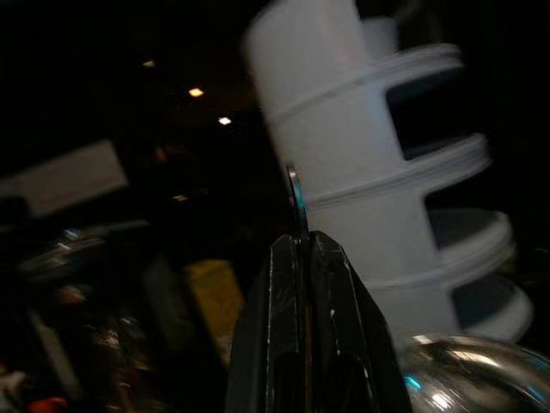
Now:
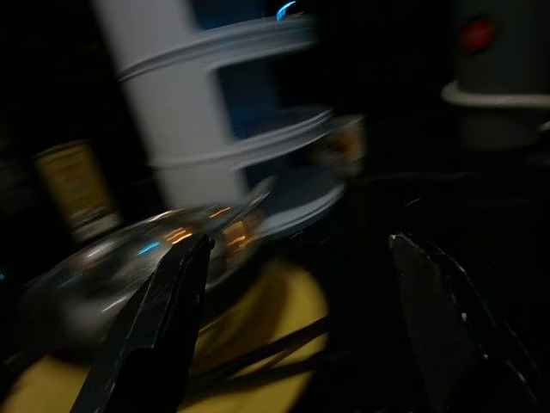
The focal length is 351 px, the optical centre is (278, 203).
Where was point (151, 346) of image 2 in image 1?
on the gripper
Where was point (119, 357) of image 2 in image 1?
on the gripper
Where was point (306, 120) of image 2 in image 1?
[492, 234]
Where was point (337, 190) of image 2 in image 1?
[520, 300]
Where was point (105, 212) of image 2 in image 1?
hidden
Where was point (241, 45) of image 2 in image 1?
[437, 172]
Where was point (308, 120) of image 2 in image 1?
[493, 232]
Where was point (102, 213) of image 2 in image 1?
hidden
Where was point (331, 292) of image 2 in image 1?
out of view
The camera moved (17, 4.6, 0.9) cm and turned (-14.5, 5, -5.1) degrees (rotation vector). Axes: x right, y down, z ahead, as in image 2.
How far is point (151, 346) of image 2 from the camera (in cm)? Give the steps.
Same point in image 1: it moves with the camera, so can't triangulate
Depth by eye ≈ 6.5 cm
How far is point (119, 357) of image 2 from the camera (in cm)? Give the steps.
Same point in image 1: it moves with the camera, so can't triangulate
Depth by eye ≈ 6.3 cm
